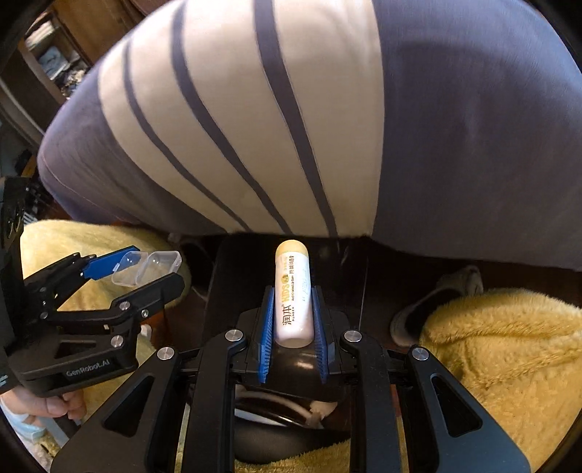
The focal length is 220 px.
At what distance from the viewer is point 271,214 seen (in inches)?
8.81

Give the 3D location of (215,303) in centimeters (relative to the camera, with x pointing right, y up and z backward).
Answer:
(-9.7, -8.3, -27.2)

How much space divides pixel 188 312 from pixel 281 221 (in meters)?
0.41

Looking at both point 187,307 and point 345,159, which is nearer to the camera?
point 345,159

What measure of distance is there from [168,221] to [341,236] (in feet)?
0.81

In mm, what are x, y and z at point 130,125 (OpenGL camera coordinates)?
(-121, 86, -121)

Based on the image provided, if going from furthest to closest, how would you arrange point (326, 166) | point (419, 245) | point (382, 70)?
1. point (419, 245)
2. point (326, 166)
3. point (382, 70)

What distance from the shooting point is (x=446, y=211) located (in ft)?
0.45

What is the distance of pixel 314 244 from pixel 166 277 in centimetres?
17.5

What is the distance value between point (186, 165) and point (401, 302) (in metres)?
0.43

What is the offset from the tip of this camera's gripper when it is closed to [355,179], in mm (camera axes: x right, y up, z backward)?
(42, 77, -11)

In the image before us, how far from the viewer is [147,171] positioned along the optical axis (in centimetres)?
17.2

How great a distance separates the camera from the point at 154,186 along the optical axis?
0.20 m

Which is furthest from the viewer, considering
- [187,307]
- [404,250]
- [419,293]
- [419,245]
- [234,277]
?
[187,307]

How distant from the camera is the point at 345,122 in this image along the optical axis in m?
0.10

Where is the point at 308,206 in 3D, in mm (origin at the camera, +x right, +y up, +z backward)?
(16, 29, -195)

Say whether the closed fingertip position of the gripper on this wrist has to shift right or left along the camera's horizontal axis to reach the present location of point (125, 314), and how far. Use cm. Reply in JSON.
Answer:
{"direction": "left", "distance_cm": 8.6}

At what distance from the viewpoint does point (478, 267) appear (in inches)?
13.68

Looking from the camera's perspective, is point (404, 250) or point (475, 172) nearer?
point (475, 172)

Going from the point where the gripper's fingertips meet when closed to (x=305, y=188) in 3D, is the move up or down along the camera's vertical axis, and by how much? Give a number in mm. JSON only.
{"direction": "up", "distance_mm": 75}

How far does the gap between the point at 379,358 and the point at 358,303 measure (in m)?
0.18

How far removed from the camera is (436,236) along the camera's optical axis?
0.17 metres

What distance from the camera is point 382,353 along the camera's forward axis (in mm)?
64

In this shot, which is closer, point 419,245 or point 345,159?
point 345,159

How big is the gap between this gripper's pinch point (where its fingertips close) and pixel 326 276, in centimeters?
12.7

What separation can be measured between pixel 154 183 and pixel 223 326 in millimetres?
188

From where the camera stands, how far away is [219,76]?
86mm
